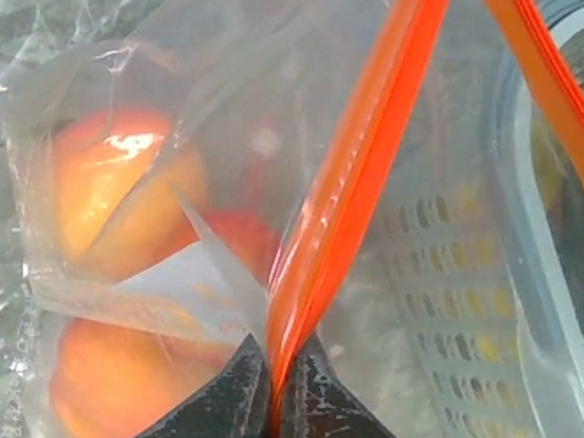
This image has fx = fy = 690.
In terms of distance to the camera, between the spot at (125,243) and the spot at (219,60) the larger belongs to the spot at (219,60).
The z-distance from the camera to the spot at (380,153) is 0.12 metres.
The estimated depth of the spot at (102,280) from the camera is 0.31 metres.
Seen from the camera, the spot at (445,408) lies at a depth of 0.38 metres.
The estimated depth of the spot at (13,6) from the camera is 0.36 metres.
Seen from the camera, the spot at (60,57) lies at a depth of 0.36 metres.
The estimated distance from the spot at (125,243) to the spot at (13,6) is 0.15 metres.
